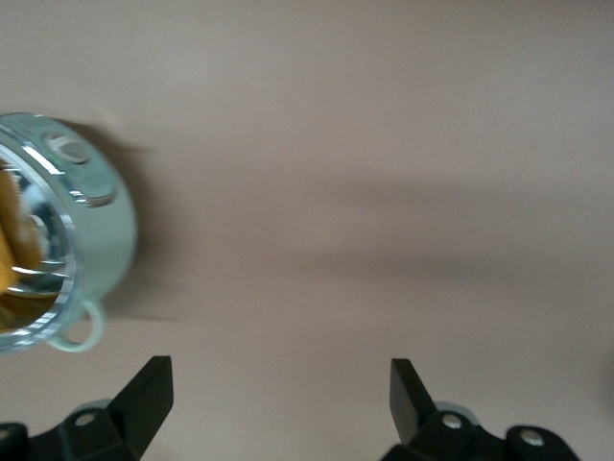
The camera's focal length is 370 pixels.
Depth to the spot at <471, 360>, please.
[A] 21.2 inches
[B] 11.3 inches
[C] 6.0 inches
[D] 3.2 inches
[A] 21.2 inches
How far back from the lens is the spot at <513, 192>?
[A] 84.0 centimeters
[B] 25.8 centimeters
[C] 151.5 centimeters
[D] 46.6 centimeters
[D] 46.6 centimeters
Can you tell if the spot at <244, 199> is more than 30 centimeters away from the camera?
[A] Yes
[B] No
[A] Yes
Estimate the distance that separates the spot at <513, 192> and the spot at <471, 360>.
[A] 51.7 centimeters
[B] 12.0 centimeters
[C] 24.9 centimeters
[C] 24.9 centimeters
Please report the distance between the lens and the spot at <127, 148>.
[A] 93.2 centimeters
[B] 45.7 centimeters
[B] 45.7 centimeters
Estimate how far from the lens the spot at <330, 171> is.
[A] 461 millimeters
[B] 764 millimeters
[A] 461 millimeters
